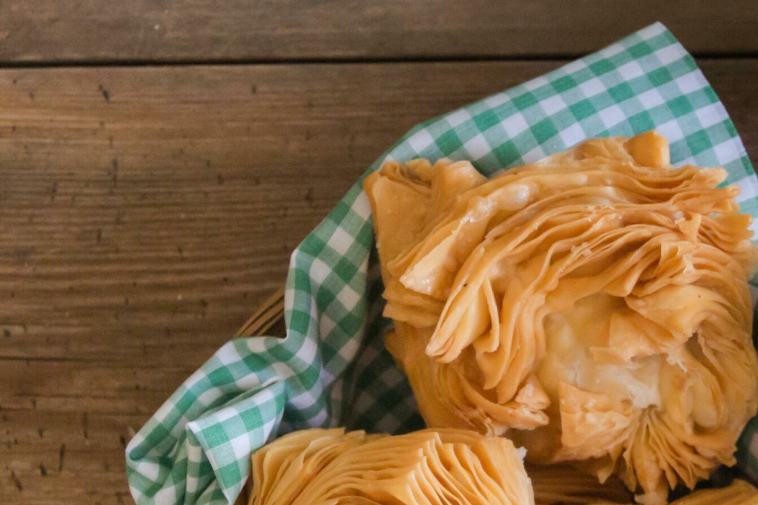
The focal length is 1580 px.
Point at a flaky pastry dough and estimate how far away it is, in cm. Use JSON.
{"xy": [577, 305], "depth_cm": 36.1}
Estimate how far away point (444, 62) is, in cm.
43.0
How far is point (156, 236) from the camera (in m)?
0.43
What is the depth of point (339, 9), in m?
0.43
